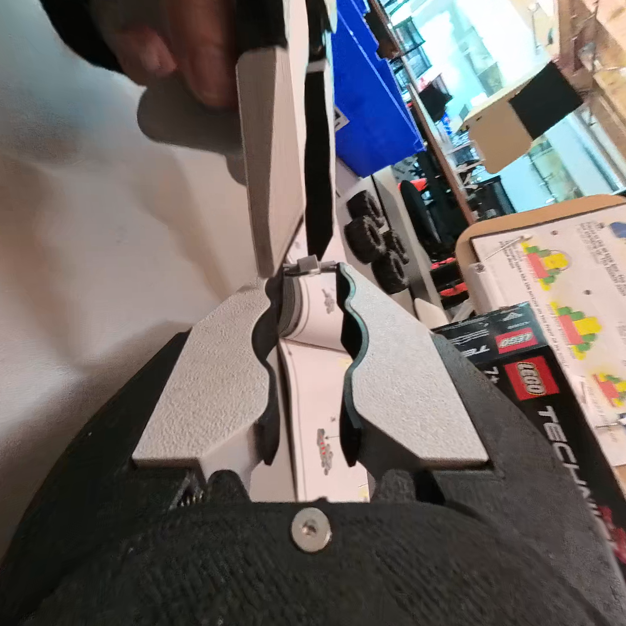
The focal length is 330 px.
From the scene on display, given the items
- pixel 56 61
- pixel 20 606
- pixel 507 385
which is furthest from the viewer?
pixel 507 385

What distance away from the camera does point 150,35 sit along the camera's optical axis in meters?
0.125

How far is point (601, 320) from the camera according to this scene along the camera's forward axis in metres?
0.393

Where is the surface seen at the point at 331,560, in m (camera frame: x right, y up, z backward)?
(0.003, -0.034, -0.048)

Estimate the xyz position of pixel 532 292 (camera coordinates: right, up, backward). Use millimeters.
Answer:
(272, 27, -415)

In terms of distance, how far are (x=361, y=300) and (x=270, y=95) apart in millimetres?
66

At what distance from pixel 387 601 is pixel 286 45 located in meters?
0.121

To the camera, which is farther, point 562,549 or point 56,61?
point 56,61

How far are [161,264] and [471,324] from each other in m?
0.313

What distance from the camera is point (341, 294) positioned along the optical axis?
126 mm

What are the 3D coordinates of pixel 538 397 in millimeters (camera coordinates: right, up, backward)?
(180, -66, -273)

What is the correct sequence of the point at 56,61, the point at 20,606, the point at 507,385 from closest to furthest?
1. the point at 20,606
2. the point at 56,61
3. the point at 507,385

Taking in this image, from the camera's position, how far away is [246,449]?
0.071 metres

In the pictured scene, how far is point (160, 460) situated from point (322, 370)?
186 mm

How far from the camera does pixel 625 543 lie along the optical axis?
234 mm

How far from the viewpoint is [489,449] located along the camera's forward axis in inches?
2.61

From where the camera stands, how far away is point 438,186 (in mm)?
1879

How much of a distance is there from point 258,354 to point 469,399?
0.054m

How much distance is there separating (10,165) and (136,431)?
0.137 meters

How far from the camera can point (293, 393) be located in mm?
211

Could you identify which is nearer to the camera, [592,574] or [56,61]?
[592,574]

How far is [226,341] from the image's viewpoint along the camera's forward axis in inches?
3.57
